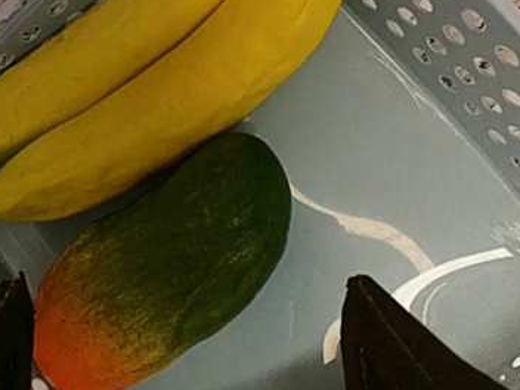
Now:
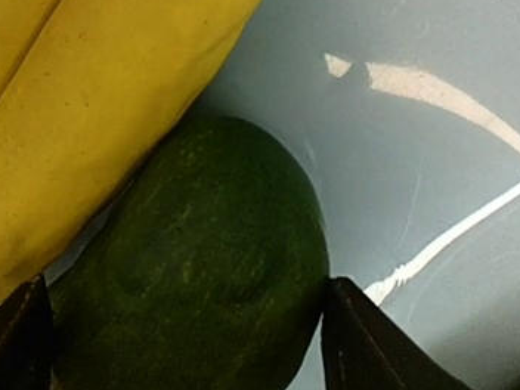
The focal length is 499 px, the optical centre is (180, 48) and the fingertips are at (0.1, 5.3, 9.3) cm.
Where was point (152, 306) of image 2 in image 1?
[183, 214]
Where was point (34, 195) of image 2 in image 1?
[130, 144]
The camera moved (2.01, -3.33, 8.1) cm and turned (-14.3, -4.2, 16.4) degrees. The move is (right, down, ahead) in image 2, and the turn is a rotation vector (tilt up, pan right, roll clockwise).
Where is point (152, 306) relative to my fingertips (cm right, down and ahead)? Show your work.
Same point in image 1: (183, 214)
Lens distortion: large, but it mostly cancels out here
Without the rotation = (183, 214) rotated by (14.3, 4.2, -16.4) degrees = (246, 74)
Parallax in y = 74 - 306 = -232 px
Pixels from centre = 74 - 48 = 26 px
Depth = (focal length · move down - pixels from centre · move ahead) / parallax = (499 · (-3.33) - 26 · 8.1) / (-232) = (-1661.67 - 210.6) / (-232) = -1872.27 / (-232) = 8.1 cm
Right of the camera ≈ -0.5 cm
Down from the camera ≈ 4.6 cm
From the fingertips = (right, down, depth) - fingertips = (-0.5, 4.6, 8.1) - (0.1, 5.3, 9.3) = (-0.6, -0.7, -1.2) cm
If I closed now, would that point be between the fingertips? maybe
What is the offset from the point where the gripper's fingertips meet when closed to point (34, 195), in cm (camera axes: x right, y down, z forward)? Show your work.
Same point in image 1: (130, 144)
Lens distortion: large, but it mostly cancels out here
Without the rotation = (130, 144) rotated by (14.3, 4.2, -16.4) degrees = (178, 25)
Parallax in y = 25 - 195 = -170 px
Pixels from centre = 25 - 48 = -23 px
Depth = (focal length · move down - pixels from centre · move ahead) / parallax = (499 · (-3.33) - (-23) · 8.1) / (-170) = (-1661.67 - (-186.3)) / (-170) = -1475.37 / (-170) = 8.7 cm
Right of the camera ≈ -2.7 cm
Down from the camera ≈ 2.7 cm
From the fingertips = (right, down, depth) - fingertips = (-2.7, 2.7, 8.7) - (0.1, 5.3, 9.3) = (-2.8, -2.6, -0.6) cm
If I closed now, would that point be between the fingertips? no
